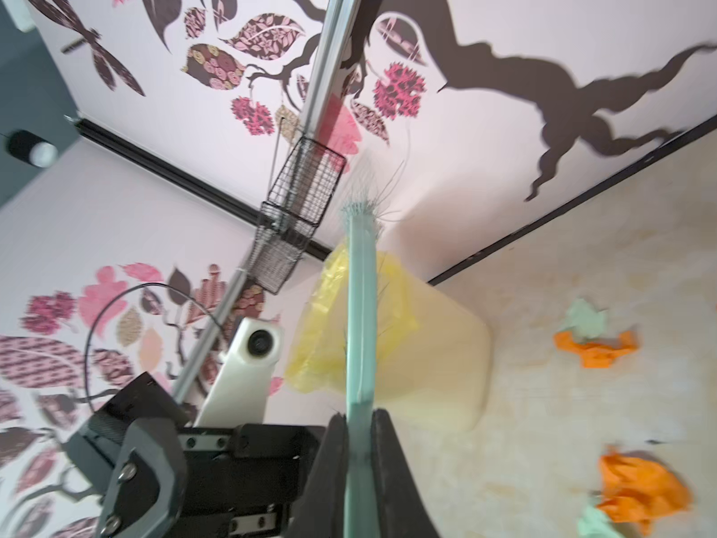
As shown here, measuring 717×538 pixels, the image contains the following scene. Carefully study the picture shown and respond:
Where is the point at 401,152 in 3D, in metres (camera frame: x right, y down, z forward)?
(0.076, -0.195, 0.529)

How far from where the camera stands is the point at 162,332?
679mm

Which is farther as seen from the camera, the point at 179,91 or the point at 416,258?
the point at 416,258

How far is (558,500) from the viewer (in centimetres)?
31.1

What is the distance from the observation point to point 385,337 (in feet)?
1.30

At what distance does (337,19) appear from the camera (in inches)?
14.23

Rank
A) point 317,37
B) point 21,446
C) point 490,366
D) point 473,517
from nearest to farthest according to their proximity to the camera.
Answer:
point 473,517, point 317,37, point 490,366, point 21,446

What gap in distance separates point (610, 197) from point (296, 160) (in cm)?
47.8

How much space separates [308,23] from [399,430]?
2.250 feet

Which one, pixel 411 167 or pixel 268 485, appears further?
pixel 411 167

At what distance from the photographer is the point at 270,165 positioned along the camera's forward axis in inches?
25.68

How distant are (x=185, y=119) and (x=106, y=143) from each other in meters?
0.27

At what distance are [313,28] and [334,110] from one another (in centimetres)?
11.6

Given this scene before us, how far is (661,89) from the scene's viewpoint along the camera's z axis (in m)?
0.34

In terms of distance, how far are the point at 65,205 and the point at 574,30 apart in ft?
3.20

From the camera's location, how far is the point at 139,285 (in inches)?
26.91

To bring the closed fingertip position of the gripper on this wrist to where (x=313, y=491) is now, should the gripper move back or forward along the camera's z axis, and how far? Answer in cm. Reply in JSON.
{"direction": "back", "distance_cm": 3.0}

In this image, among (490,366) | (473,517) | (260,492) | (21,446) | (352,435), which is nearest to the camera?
(352,435)

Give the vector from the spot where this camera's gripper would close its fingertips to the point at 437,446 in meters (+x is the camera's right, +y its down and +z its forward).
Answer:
(0.130, 0.226, 0.412)

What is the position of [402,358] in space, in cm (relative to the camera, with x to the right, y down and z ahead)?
(5.8, 11.1, 40.7)

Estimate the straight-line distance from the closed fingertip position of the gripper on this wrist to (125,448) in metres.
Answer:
0.16

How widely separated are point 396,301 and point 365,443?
0.32 metres

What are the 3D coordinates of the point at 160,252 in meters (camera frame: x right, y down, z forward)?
(-0.473, -0.039, 0.722)

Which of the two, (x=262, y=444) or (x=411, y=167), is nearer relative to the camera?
(x=262, y=444)

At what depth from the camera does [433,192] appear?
1.885ft

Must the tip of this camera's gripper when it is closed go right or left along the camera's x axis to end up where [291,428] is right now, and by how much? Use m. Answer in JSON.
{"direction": "left", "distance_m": 0.052}

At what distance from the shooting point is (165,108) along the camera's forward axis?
609mm
